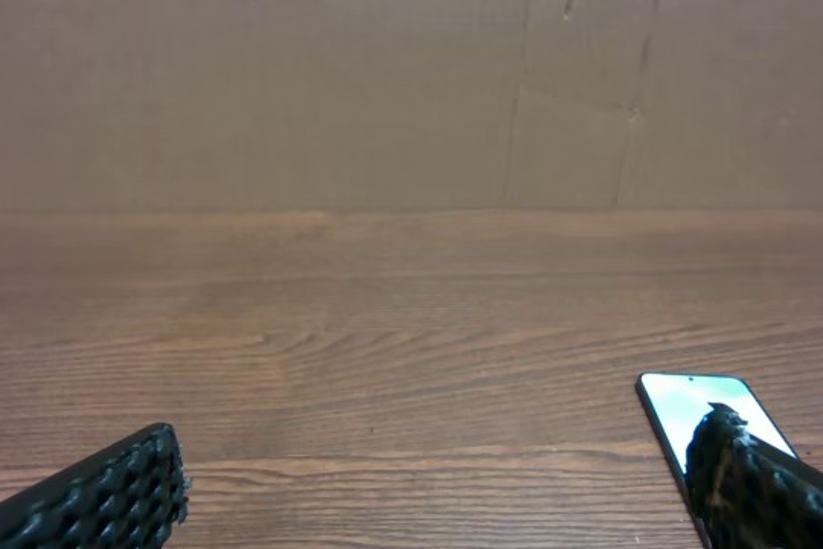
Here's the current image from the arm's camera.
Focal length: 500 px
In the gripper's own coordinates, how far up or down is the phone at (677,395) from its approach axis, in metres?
Down: 0.146 metres
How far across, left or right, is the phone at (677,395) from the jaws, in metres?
Right: 0.171 metres
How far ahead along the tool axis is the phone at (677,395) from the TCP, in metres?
About 0.192 metres
